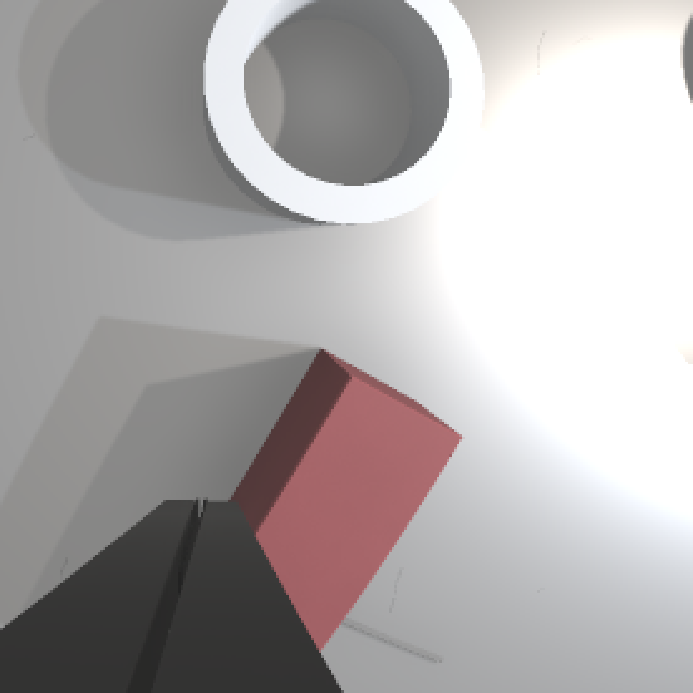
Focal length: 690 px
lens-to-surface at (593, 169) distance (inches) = 12.0
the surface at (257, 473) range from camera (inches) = 10.8
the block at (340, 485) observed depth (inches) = 9.5
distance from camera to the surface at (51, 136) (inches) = 9.9
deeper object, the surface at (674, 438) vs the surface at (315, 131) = surface at (674, 438)
